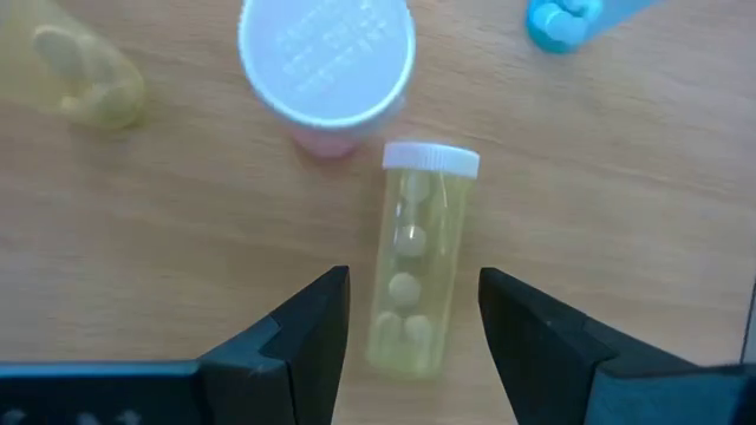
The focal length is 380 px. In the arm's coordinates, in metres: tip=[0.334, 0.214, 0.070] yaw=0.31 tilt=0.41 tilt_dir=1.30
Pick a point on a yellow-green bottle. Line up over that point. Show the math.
Yellow-green bottle: pixel (416, 266)
Going straight down, the gripper lands at: (412, 280)
Error right in the picture ≈ 0.001 m
Error up in the picture ≈ 0.004 m
Picture right, in the arm's axes = (cos(yaw), sin(yaw)) = (cos(0.31), sin(0.31)) = (0.952, 0.305)
Picture up, in the arm's axes = (-sin(yaw), cos(yaw)) = (-0.305, 0.952)
Move = error right × picture right + error up × picture up = 0.001 × (0.952, 0.305) + 0.004 × (-0.305, 0.952) = (0.000, 0.004) m
Target = tip + move = (0.334, 0.214) + (0.000, 0.004) = (0.334, 0.218) m
Length of the move = √(0.000² + 0.004²) = 0.004 m
Lined up already (within 0.02 m)? 0.004 < 0.02, so yes
